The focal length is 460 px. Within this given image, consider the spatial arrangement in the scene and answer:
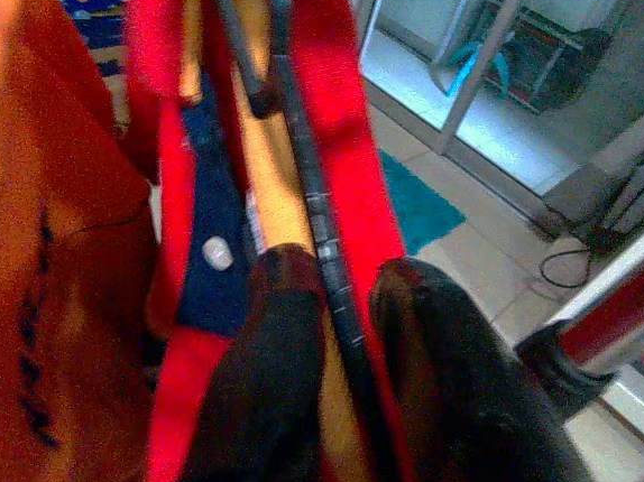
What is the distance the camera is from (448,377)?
2.47 inches

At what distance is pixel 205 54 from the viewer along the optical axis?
5.86 inches

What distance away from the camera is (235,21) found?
126 millimetres

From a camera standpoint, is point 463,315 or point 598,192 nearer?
point 463,315

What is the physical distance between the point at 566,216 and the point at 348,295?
1091 millimetres

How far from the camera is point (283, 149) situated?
0.119 metres

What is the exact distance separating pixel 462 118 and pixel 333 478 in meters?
1.347

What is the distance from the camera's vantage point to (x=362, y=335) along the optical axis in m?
0.094

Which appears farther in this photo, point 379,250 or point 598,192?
point 598,192

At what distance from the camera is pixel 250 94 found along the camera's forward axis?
0.402 feet

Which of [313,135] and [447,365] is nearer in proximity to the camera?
[447,365]

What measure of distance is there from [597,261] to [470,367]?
42.05 inches

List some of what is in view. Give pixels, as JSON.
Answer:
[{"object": "black hanger bar", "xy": [336, 292]}]

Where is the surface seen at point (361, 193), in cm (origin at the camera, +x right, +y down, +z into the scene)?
(1.1, -1.4, 12.9)

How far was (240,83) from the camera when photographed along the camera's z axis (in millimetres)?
129

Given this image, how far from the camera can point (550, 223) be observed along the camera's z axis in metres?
1.204

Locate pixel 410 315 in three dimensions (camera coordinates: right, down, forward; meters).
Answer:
(0.015, 0.012, 0.076)

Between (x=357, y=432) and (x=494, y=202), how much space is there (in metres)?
1.285
